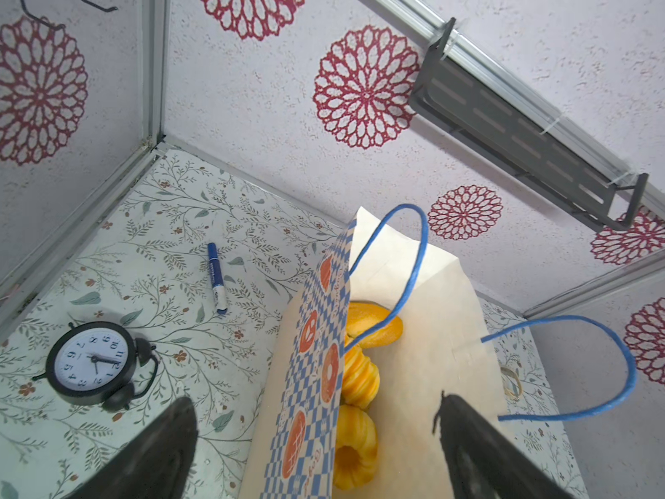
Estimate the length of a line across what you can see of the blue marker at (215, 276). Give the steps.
Physical size ≈ 13.1 cm
Edges: (209, 243), (223, 314)
Size in the image = √((223 - 209)² + (314 - 243)²) = 72 px
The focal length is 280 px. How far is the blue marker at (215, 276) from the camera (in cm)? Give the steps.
Distance from the camera = focal length × physical size / size in the image = 280 × 13.1 / 72 = 50.9 cm
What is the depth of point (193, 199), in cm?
57.4
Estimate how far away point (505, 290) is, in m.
0.887
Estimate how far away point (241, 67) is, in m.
0.539
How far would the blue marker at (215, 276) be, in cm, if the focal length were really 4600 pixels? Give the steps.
Distance from the camera = focal length × physical size / size in the image = 4600 × 13.1 / 72 = 836.9 cm
